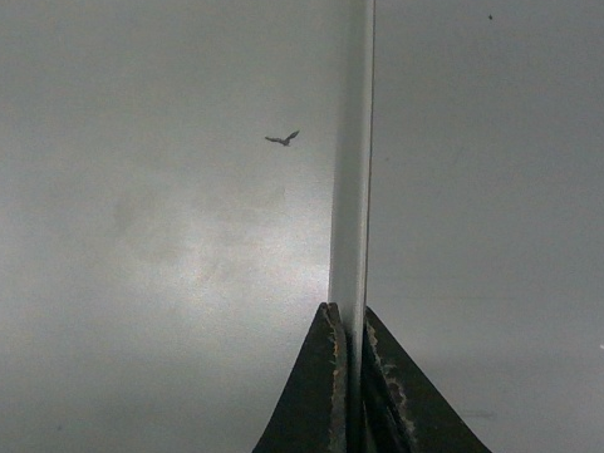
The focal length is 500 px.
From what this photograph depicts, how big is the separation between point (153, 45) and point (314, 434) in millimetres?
122

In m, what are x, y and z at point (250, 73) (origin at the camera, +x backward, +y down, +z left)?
(-0.136, -0.042, 0.014)

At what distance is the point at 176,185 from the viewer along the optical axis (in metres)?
0.128

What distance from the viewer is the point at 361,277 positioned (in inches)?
3.74

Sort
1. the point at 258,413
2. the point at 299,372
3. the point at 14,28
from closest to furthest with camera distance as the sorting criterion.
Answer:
the point at 299,372
the point at 258,413
the point at 14,28

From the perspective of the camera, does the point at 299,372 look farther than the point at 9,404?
No

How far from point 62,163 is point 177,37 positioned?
1.94 inches

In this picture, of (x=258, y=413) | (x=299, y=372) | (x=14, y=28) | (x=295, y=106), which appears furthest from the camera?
(x=14, y=28)

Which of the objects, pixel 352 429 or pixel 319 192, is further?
pixel 319 192

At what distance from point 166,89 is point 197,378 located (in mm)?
79

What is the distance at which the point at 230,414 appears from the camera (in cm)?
10.7

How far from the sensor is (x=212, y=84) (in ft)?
0.449

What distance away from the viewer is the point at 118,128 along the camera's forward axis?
138 millimetres

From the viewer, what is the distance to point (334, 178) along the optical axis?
0.392 feet

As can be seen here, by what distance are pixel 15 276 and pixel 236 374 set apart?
0.216 ft

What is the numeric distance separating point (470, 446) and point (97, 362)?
3.34 inches

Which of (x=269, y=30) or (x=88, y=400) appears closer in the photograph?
(x=88, y=400)

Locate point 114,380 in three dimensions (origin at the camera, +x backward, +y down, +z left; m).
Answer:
(-0.114, 0.035, 0.042)

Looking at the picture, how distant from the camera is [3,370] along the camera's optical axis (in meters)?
0.121

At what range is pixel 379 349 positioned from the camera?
3.27 inches

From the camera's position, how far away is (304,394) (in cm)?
7.4

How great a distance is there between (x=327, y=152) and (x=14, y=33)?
0.381 ft

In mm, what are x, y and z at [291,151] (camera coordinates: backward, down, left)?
(-125, -19, 2)
